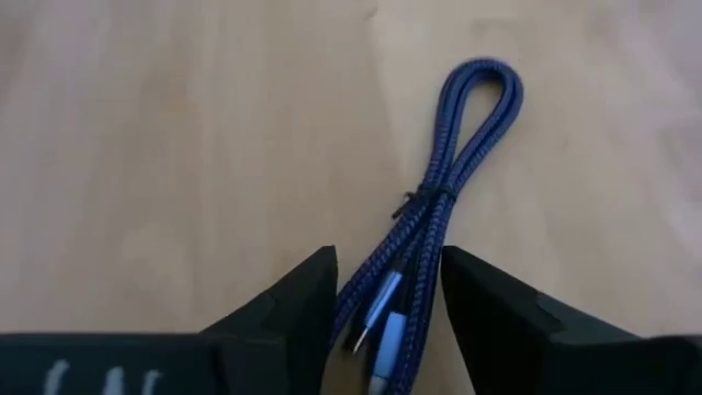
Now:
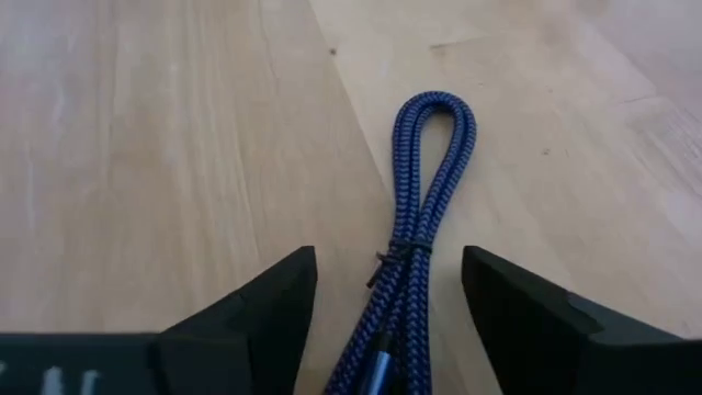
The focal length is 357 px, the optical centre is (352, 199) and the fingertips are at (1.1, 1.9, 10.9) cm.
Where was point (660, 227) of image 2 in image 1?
[664, 236]
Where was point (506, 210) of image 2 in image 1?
[516, 198]
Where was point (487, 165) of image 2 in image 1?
[507, 154]
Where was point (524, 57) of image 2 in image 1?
[568, 48]
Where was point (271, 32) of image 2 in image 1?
out of view
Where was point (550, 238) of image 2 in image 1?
[548, 233]
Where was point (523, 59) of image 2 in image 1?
[565, 49]
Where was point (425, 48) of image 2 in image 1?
[465, 22]
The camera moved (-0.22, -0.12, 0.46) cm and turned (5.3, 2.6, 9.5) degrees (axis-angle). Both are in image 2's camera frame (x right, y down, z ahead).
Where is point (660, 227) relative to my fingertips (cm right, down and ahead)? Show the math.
In image 1: (664, 236)
Lens distortion: small
Without the rotation = (664, 236) rotated by (-5.3, -2.6, -9.5) degrees = (643, 218)
Shift in x = 643 - 660 = -17 px
Pixels from centre = 643 - 352 = 291 px
Depth = (focal length × move right - pixels from centre × move ahead) / shift = (357 × (-0.22) - 291 × 0.46) / (-17) = (-78.54 - 133.86) / (-17) = -212.4 / (-17) = 12.5 cm
Right of the camera ≈ 11.0 cm
Down from the camera ≈ 1.0 cm
Offset = (right, down, depth) - fingertips = (11.0, 1.0, 12.5) - (1.1, 1.9, 10.9) = (9.9, -0.9, 1.6) cm
Would the fingertips close on that exact spot? no
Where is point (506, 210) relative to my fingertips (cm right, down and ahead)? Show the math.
In image 1: (516, 198)
Lens distortion: small, but the shift is too small to rely on once the turn is undone
Depth by eye ≈ 12.3 cm
Right of the camera = (x - centre x) × depth / focal length = (506 - 352) × 12.3 / 357 = 5.3 cm
Down from the camera = (y - centre y) × depth / focal length = (210 - 199) × 12.3 / 357 = 0.4 cm
Offset = (right, down, depth) - fingertips = (5.3, 0.4, 12.3) - (1.1, 1.9, 10.9) = (4.2, -1.5, 1.4) cm
Would the fingertips close on that exact spot? no
